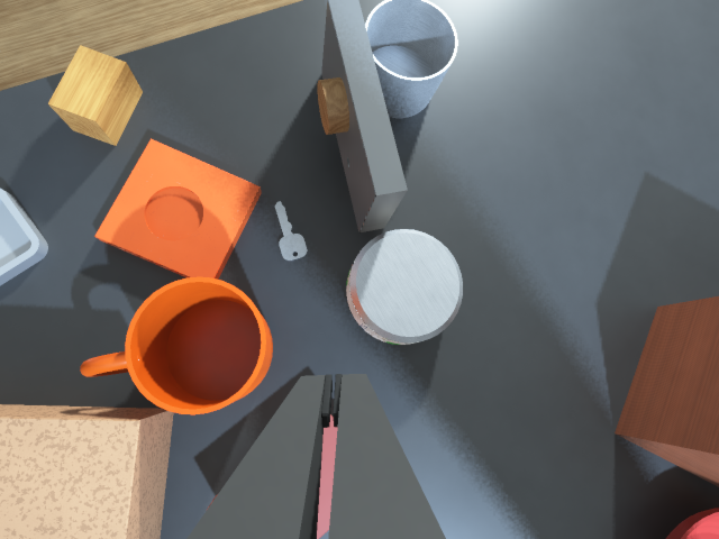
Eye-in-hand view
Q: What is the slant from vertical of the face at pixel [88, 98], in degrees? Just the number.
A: 90
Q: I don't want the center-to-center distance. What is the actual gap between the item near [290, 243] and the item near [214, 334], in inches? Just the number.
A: 1.7
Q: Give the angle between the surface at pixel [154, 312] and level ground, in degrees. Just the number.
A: 90
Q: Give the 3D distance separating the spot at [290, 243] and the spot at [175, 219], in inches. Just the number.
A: 3.4
